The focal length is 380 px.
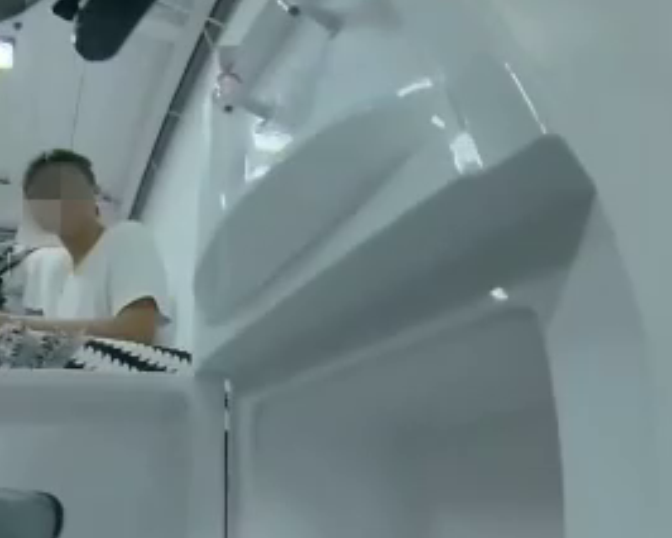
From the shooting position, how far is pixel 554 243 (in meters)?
0.16

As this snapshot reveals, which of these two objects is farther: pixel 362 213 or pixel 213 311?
pixel 213 311

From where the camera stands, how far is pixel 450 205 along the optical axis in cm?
16.4

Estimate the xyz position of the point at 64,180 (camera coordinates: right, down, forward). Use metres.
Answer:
(-0.629, -0.259, 0.817)

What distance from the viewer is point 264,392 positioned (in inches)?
11.18

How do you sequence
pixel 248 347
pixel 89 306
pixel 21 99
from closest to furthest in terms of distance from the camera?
1. pixel 248 347
2. pixel 89 306
3. pixel 21 99

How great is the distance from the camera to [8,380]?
22.8 centimetres

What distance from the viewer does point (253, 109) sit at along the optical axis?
1.281 feet

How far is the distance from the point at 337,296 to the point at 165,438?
0.19 metres

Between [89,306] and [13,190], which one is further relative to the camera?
[13,190]

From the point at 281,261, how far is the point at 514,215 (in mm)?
124

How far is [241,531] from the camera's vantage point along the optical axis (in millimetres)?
242

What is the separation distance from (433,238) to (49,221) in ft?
3.12

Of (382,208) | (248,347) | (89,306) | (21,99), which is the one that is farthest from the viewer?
(21,99)

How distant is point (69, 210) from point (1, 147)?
294.6 cm

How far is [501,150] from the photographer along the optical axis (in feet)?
0.51

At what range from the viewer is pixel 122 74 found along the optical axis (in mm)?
2473

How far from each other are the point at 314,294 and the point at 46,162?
3.162ft

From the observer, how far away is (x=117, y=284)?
715 millimetres

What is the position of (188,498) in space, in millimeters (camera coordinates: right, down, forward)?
(-114, 179, 249)

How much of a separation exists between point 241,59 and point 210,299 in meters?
0.27

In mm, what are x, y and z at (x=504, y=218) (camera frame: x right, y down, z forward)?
(67, -22, 161)

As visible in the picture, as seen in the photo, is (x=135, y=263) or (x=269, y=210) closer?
(x=269, y=210)
